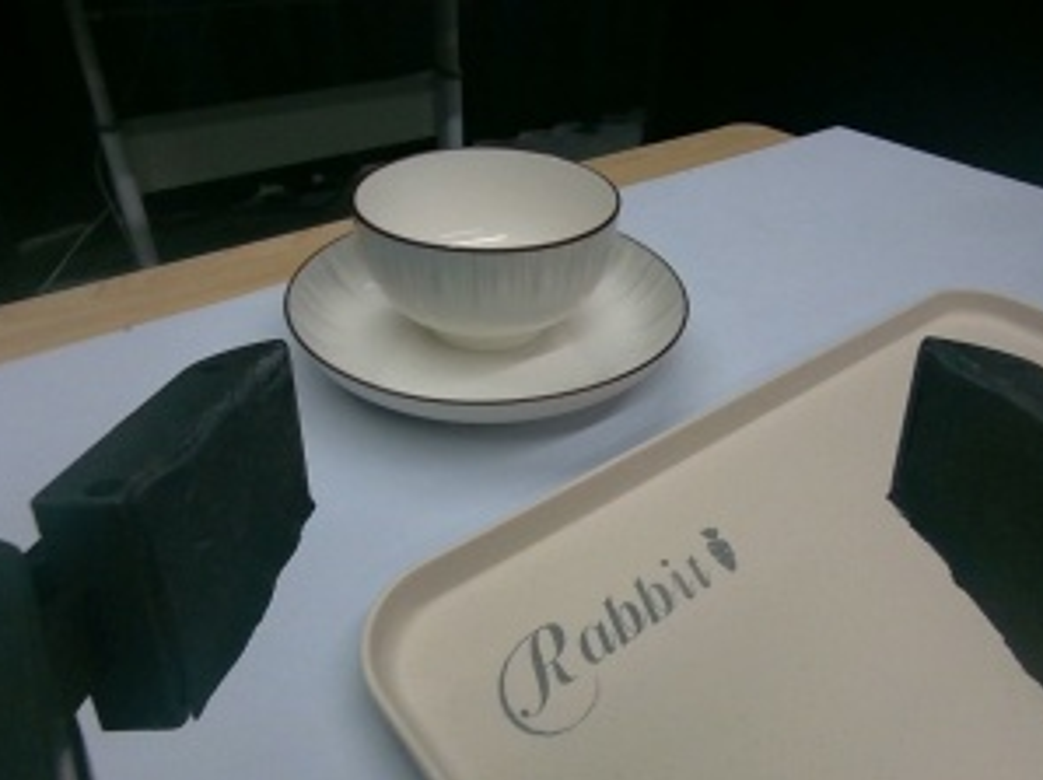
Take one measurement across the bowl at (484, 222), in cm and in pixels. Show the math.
Physical size ≈ 10.3 cm
Edge pixels: (358, 248), (610, 248)
Apparent size = 610 - 358 = 252 px
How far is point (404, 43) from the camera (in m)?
2.09
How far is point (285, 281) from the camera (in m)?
0.45
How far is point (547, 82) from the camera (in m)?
2.49
